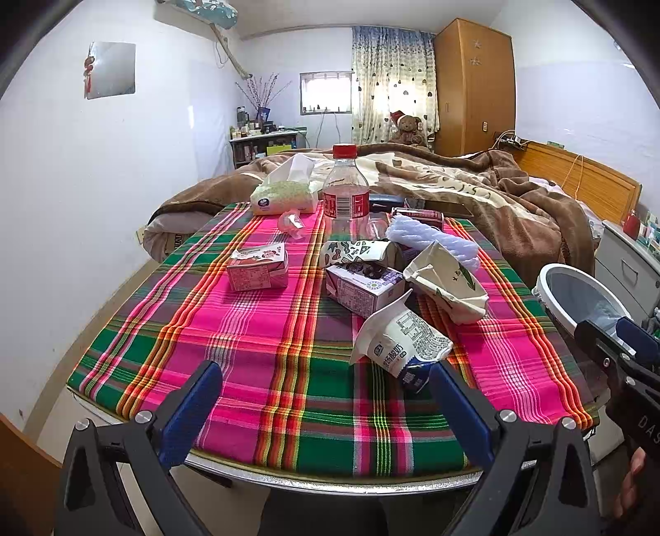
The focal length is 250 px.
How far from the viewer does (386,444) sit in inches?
5.60

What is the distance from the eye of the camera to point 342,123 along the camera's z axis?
2.31m

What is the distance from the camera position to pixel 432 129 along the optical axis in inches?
83.27

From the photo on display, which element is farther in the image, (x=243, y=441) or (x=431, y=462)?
(x=243, y=441)

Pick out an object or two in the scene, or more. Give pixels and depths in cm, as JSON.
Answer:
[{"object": "white yogurt carton", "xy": [402, 342], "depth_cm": 16.9}, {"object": "pink carton", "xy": [258, 271], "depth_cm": 28.5}, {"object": "foam sleeve", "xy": [432, 237], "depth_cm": 25.6}, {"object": "purple carton", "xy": [363, 286], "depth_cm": 23.9}, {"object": "plaid-covered table", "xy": [256, 371], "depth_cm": 20.2}, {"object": "plastic bottle", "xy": [344, 198], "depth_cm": 28.7}]

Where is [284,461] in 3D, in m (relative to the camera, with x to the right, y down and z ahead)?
(-0.028, 0.112, 0.138)

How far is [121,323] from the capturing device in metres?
0.24

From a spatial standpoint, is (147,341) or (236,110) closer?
(147,341)

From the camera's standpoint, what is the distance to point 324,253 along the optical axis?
285 millimetres

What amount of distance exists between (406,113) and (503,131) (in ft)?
3.51

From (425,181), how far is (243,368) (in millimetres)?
1086

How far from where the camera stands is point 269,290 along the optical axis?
297 millimetres

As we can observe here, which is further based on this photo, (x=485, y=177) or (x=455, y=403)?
(x=485, y=177)

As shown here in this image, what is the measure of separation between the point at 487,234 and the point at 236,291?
0.73m

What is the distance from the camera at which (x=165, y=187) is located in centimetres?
134.7

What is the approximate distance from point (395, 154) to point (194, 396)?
173.8cm

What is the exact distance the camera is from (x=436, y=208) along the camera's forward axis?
51.8cm

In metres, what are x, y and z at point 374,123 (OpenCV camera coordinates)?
(0.500, -1.751, 2.217)
